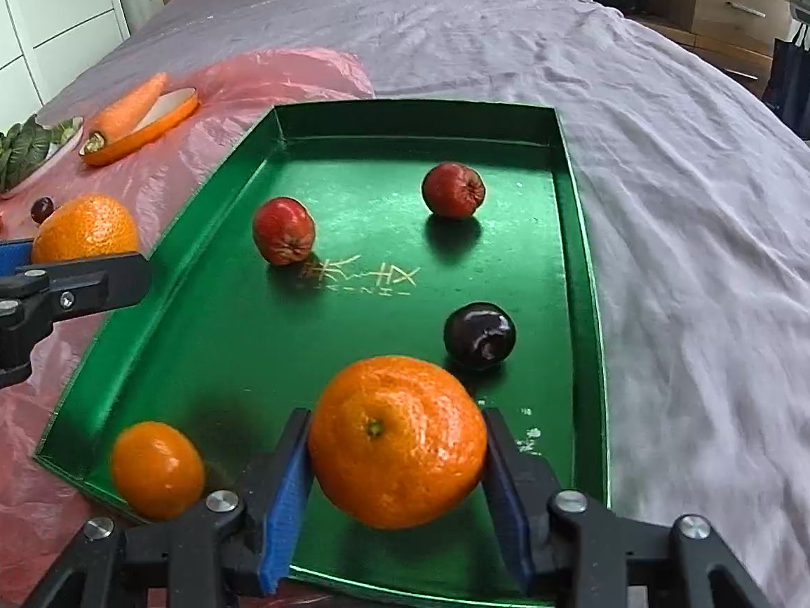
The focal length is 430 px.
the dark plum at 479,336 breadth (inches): 1.1
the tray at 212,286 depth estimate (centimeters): 22.6
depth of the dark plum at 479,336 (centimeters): 16.5
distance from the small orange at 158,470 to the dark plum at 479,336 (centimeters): 13.0
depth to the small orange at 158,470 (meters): 0.129
